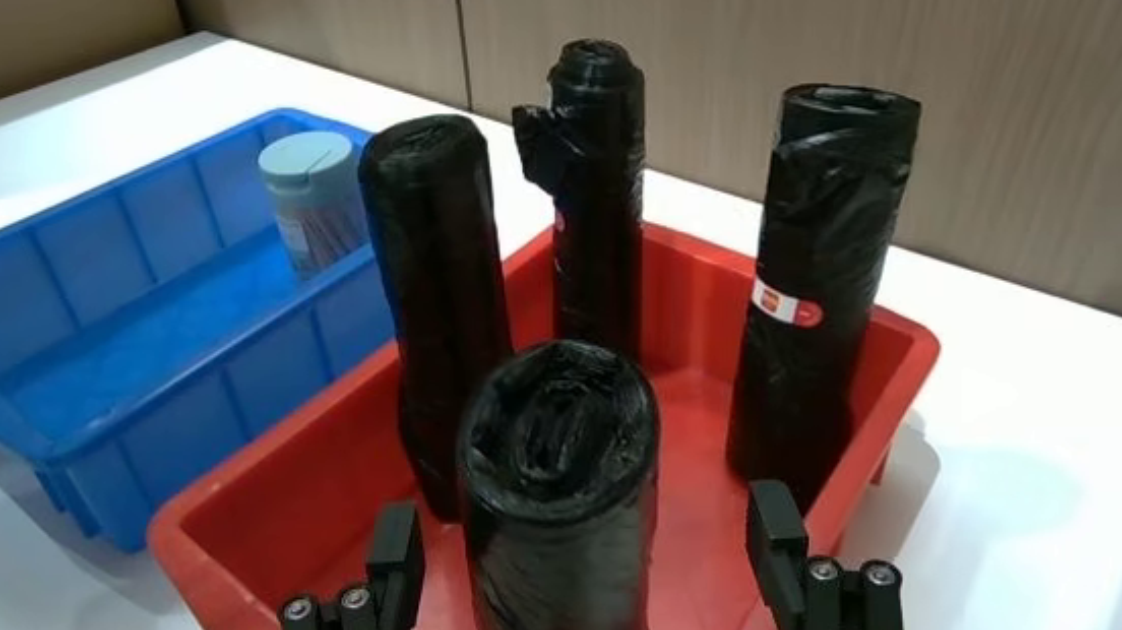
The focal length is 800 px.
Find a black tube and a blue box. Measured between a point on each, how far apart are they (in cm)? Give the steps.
Black tube: at (559, 488), depth ≈ 14.5 cm
Blue box: at (41, 326), depth ≈ 41.8 cm
Gap across the image ≈ 27.5 cm
Depth gap = 41.8 - 14.5 = 27.3 cm
Distance = √(gap across the image² + depth gap²) = √(27.5² + 27.3²) = 38.7 cm
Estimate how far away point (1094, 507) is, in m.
0.328
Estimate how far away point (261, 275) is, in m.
0.475
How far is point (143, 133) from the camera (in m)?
0.645
